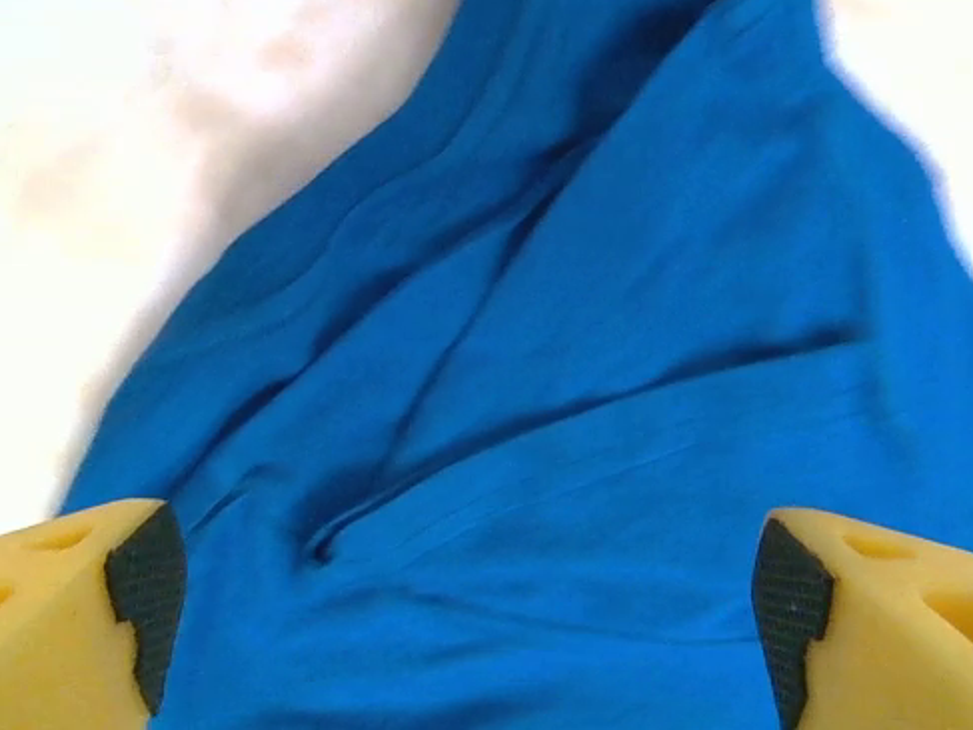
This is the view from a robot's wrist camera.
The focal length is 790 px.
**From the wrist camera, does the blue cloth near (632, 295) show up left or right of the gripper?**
right

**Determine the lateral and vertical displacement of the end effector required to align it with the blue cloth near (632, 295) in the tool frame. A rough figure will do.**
5 cm to the right, then 4 cm down

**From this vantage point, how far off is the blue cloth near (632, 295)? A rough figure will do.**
about 23 cm

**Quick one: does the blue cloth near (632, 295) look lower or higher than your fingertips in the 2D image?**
higher

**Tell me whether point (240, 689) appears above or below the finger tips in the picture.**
below

